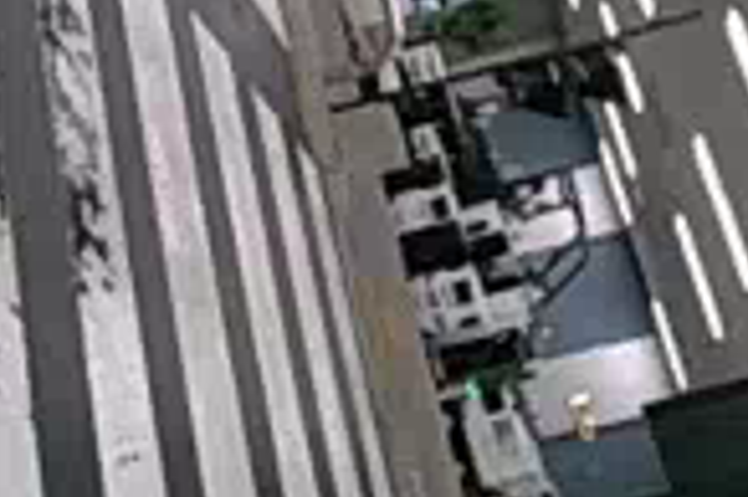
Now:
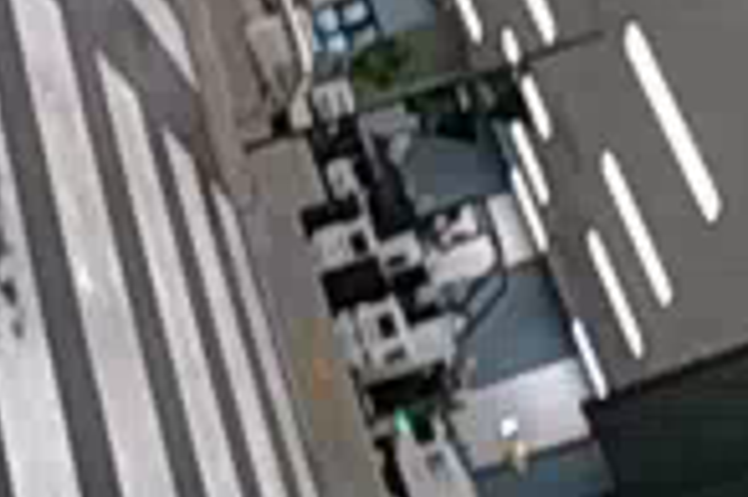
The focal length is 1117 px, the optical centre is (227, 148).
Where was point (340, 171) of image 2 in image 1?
[425, 136]
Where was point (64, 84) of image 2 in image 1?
[159, 41]
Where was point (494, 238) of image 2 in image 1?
[577, 209]
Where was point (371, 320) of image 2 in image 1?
[447, 285]
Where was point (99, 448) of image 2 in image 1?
[178, 400]
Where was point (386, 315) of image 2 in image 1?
[463, 281]
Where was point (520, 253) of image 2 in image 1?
[603, 226]
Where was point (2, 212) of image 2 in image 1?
[98, 171]
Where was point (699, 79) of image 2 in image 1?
out of view
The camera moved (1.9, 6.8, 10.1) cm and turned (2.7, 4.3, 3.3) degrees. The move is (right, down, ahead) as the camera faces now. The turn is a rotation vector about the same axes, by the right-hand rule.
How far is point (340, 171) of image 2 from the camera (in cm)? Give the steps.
Match in image 1: (425, 136)
Lens distortion: small
Without the rotation = (425, 136) rotated by (-2.7, -4.3, -3.3) degrees = (340, 180)
Disparity in y = 180 - 171 = 9 px, too small to triangulate
Estimated depth ≈ 972.0 cm
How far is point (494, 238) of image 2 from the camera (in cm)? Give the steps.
Match in image 1: (577, 209)
Lens distortion: small
Without the rotation = (577, 209) rotated by (-2.7, -4.3, -3.3) degrees = (492, 243)
Disparity in y = 243 - 238 = 5 px, too small to triangulate
Estimated depth ≈ 1105.9 cm
